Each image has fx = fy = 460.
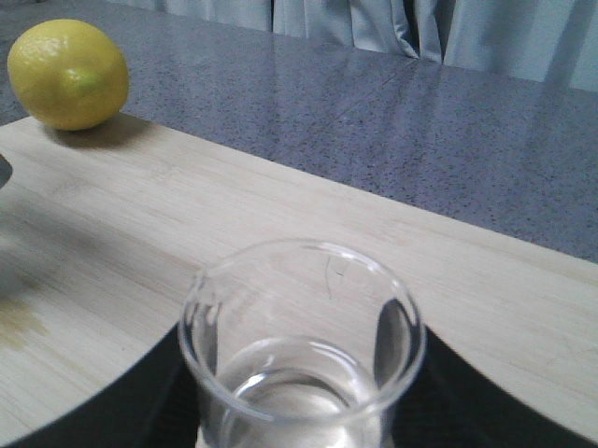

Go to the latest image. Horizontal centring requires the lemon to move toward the right.
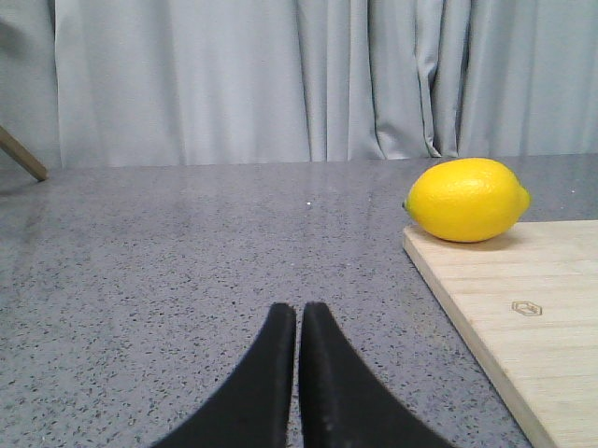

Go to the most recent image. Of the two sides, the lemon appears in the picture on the right.
